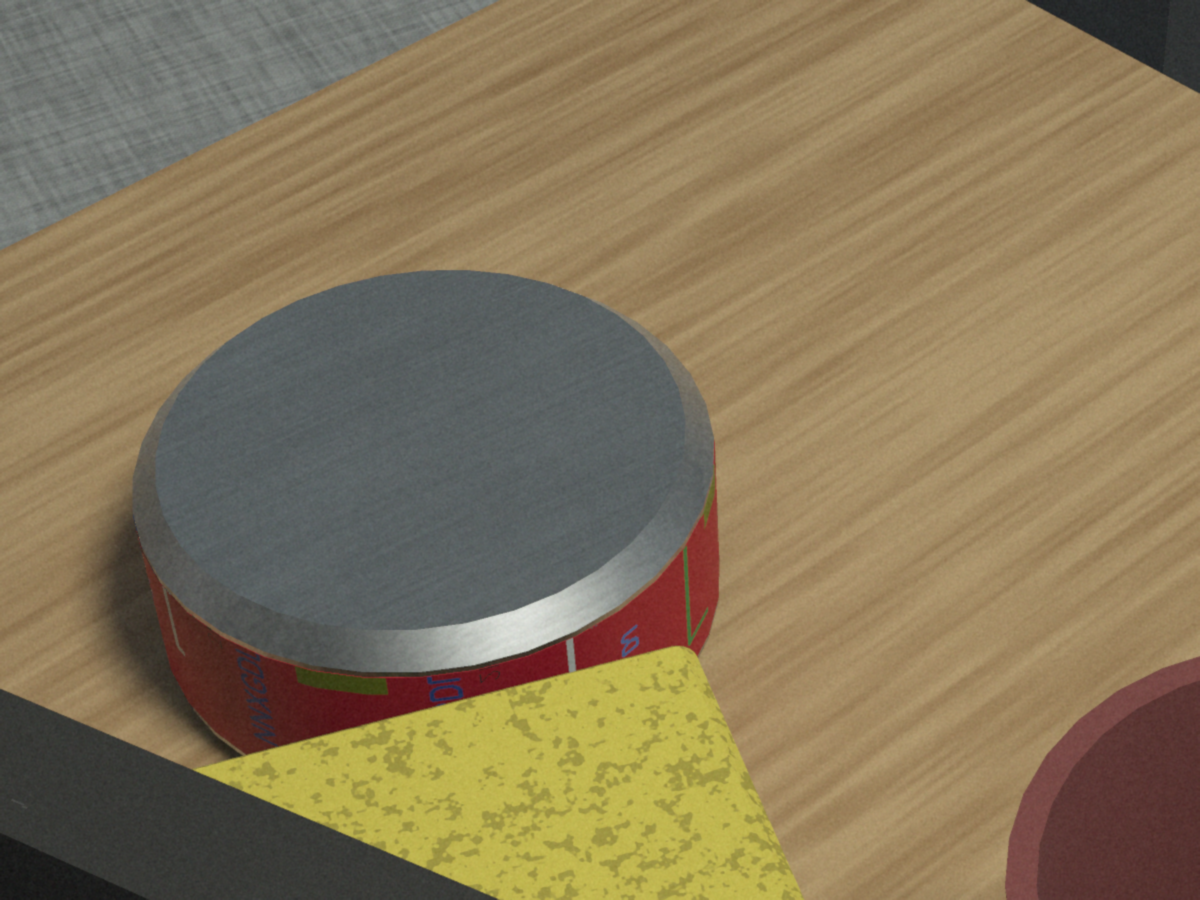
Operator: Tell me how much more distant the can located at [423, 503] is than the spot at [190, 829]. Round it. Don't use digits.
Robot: Fifteen centimetres.
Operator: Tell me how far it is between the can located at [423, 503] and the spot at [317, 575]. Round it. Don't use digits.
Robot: Two centimetres.
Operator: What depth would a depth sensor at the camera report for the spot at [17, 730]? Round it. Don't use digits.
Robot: Twenty-three centimetres.
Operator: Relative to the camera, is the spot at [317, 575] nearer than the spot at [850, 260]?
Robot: Yes.
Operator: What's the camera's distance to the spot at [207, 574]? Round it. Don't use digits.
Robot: Thirty-seven centimetres.
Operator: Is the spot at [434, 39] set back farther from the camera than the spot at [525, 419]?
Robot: Yes.
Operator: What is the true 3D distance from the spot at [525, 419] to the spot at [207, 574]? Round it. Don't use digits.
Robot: Five centimetres.
